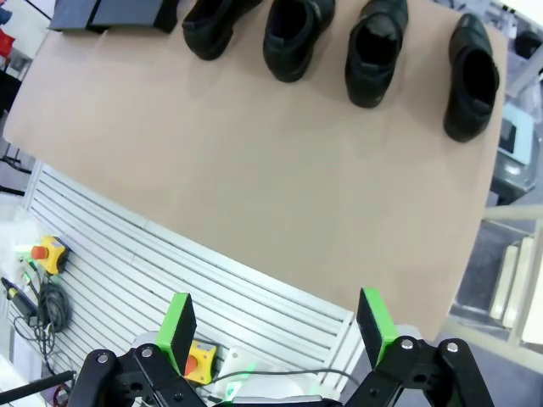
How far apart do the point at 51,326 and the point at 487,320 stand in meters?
1.689

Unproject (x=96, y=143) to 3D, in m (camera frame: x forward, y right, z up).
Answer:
(0.557, -0.362, 0.137)

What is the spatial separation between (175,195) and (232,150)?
0.124 m

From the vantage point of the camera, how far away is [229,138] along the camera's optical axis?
494mm

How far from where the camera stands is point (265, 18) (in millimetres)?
510

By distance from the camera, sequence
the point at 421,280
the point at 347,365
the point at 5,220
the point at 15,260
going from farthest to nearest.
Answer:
the point at 5,220, the point at 15,260, the point at 347,365, the point at 421,280

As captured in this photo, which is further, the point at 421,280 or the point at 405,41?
the point at 405,41

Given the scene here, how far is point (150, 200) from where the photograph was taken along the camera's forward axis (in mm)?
512

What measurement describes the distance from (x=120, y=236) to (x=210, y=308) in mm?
285

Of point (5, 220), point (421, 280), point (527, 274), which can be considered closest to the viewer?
point (421, 280)

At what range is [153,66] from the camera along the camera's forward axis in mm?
549

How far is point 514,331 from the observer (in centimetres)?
56.7

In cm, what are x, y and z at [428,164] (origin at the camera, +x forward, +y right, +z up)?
(42.4, 24.1, 7.0)

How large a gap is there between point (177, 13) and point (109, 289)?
660 millimetres

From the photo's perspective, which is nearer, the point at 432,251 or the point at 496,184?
the point at 432,251

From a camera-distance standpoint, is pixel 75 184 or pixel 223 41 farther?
pixel 75 184

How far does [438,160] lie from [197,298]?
528 mm

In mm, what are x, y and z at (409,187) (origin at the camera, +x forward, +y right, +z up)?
(427, 207, 33)

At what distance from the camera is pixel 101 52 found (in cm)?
59.4

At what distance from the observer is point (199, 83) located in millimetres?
520

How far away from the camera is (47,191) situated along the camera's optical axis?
758mm

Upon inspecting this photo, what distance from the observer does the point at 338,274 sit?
17.15 inches

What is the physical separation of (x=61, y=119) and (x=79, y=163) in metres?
0.153
